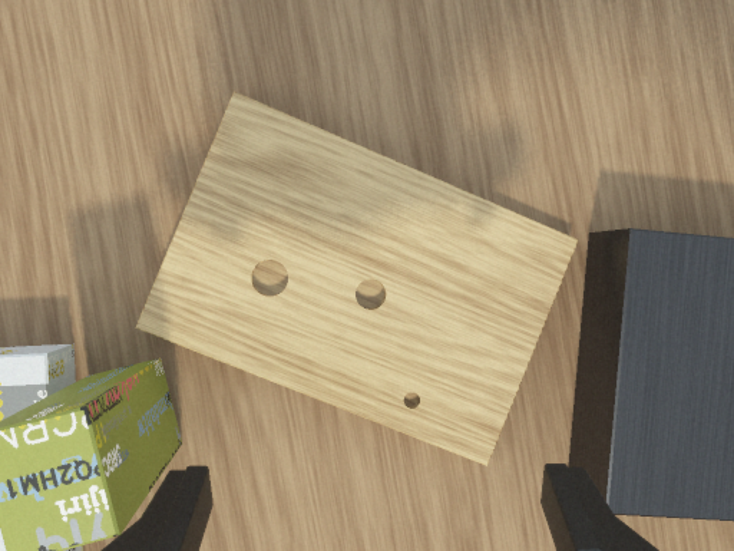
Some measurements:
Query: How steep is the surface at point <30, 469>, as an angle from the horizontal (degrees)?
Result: 0
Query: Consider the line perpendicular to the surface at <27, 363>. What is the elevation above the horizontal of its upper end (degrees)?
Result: 88
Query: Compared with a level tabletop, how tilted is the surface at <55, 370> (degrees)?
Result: 89
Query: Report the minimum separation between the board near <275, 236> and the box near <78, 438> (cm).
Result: 1
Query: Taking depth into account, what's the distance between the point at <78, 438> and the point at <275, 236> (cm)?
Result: 11
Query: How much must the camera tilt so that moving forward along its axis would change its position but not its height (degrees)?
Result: 85
